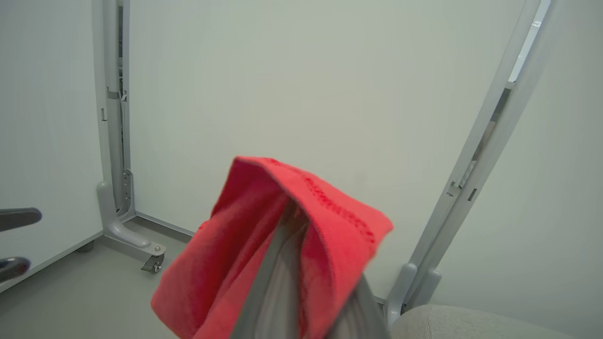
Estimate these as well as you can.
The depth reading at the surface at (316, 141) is 66.2 centimeters.
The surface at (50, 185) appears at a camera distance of 57.7 centimeters.
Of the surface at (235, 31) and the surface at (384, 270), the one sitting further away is the surface at (384, 270).
